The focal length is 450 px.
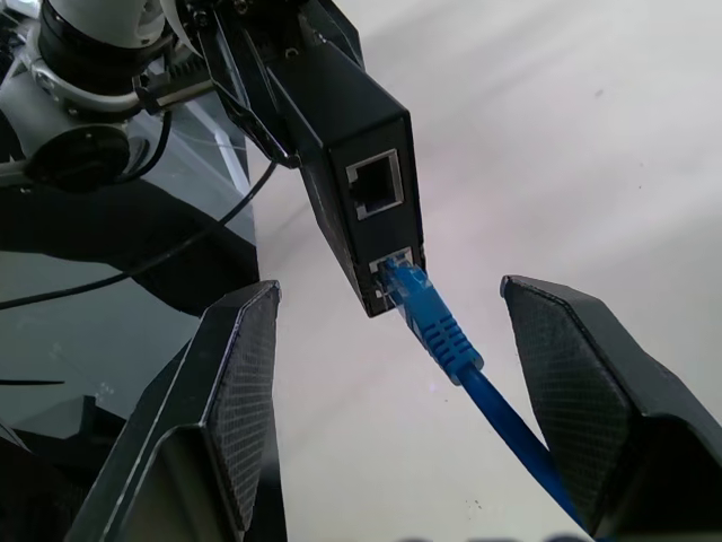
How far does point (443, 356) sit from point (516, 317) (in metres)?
0.022

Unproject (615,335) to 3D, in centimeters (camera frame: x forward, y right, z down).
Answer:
(6.8, 4.0, 1.0)

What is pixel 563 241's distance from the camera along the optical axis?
0.675ft

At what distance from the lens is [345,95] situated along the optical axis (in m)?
0.101

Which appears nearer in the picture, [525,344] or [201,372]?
[201,372]

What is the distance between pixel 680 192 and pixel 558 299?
6.30 inches

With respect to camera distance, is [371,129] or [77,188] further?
[77,188]

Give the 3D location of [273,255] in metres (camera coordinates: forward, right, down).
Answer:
(0.312, -0.057, -0.010)

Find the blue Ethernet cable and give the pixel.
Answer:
(439, 325)

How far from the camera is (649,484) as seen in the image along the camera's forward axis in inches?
2.36

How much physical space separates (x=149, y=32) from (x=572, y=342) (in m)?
0.234

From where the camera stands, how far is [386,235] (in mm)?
108

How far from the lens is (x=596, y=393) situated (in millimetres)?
66

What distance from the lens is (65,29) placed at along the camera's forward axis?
8.32 inches

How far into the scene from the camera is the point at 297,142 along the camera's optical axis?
0.355 ft

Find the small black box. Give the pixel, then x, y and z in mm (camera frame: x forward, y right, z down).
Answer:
(348,180), at (95, -2, -19)

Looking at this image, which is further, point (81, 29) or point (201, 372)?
point (81, 29)

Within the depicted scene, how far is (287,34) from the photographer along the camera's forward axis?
0.392 feet

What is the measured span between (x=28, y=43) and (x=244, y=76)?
0.198 metres
